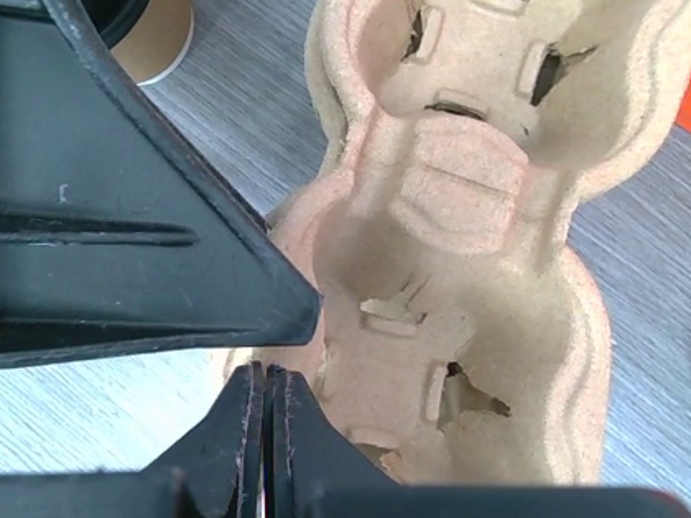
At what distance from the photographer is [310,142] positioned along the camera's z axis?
1.072 feet

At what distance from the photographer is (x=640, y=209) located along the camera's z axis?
12.46 inches

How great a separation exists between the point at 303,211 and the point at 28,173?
0.221 feet

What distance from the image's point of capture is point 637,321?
0.317m

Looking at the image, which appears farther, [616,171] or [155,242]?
[616,171]

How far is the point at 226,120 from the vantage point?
330 mm

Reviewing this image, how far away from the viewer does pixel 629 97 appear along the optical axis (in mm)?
189

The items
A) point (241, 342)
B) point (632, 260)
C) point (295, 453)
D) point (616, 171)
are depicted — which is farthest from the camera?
point (632, 260)

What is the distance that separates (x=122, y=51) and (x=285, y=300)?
0.176 meters

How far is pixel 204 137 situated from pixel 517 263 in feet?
0.629

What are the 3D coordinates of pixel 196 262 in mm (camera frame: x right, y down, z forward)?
(-31, 1, 132)

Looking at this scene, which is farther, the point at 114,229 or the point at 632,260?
the point at 632,260

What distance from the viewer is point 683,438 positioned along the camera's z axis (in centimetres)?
31.5

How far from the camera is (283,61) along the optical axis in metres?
0.328

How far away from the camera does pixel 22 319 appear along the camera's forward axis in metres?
0.121

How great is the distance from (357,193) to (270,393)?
6.6 cm

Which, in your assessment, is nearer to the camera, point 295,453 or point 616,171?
point 295,453

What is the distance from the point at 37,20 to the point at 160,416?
261 mm

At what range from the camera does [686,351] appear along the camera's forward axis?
12.40 inches

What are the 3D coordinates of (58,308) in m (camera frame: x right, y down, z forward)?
(-0.058, 0.010, 0.124)

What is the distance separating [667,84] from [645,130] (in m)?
0.013

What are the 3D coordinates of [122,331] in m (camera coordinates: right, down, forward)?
(-0.046, 0.015, 0.128)

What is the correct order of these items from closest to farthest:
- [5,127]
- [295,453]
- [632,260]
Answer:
[295,453] → [5,127] → [632,260]
